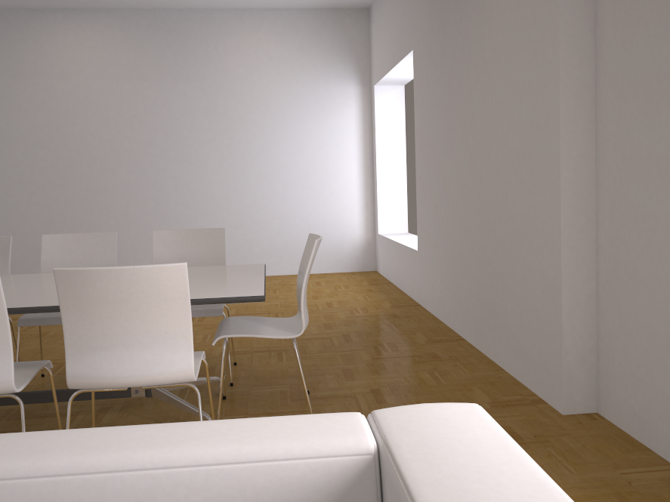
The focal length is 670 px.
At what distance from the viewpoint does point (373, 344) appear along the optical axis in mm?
4987

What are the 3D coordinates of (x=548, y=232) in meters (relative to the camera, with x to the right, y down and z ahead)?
(1.10, -0.09, 3.45)

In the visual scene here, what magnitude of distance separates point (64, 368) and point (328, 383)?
1.88 metres

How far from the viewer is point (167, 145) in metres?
8.66

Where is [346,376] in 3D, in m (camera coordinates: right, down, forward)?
(0.07, 0.78, 4.20)

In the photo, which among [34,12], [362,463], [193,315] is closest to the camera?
[362,463]

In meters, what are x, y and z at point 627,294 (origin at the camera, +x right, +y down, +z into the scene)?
(1.34, 0.20, 3.05)

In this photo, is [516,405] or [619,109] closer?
[619,109]

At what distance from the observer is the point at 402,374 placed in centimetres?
419

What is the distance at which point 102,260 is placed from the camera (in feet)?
14.4

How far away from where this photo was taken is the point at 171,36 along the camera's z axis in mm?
8534

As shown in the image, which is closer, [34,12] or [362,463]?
[362,463]

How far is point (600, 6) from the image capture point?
3.14 metres

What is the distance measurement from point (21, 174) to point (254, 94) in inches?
122

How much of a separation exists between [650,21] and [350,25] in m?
6.43

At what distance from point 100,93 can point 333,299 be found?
418cm

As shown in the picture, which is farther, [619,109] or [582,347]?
[582,347]

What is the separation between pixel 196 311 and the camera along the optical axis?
159 inches

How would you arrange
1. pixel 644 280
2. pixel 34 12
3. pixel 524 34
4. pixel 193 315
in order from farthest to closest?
pixel 34 12, pixel 193 315, pixel 524 34, pixel 644 280

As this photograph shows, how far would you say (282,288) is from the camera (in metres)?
7.81

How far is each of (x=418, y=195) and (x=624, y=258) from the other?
342 centimetres

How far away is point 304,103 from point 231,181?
4.60ft

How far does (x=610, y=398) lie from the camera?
326 centimetres
